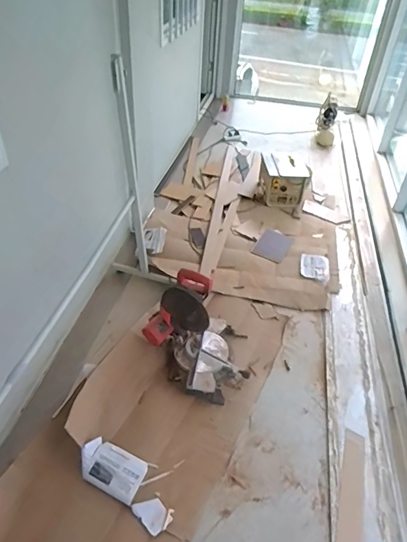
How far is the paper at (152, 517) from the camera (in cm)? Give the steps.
Opposite edges: (133, 503), (159, 534)
True span ~ 14.0 cm
Span in pixels = sqrt((159 - 133)**2 + (534 - 503)**2) = 40 px
Focal length ~ 410 px
Depth = focal length * true span / span in pixels = 410 * 14.0 / 40 = 143.5 cm
